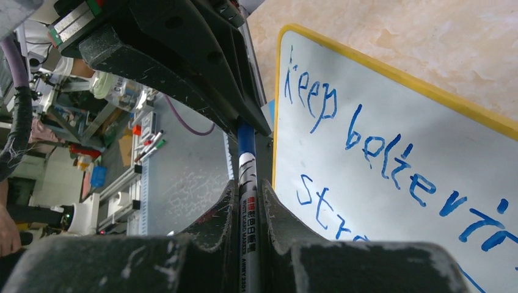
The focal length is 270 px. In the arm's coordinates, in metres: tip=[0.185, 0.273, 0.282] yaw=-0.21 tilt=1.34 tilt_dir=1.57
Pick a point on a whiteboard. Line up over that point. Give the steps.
Whiteboard: pixel (396, 155)
Spot straight below the gripper: (352, 215)
Gap right in the picture ≈ 0.060 m
Gap up in the picture ≈ 0.029 m
Picture right, in the arm's axes = (cos(yaw), sin(yaw)) = (cos(-0.21), sin(-0.21)) = (0.978, -0.208)
Picture up, in the arm's axes = (-sin(yaw), cos(yaw)) = (0.208, 0.978)
Move = gap right × picture right + gap up × picture up = 0.060 × (0.978, -0.208) + 0.029 × (0.208, 0.978) = (0.065, 0.016) m
Target = tip + move = (0.185, 0.273) + (0.065, 0.016) = (0.250, 0.289) m
Distance to move = √(0.065² + 0.016²) = 0.067 m
Lined up before the move (within 0.02 m)? 0.067 ≥ 0.02, so no
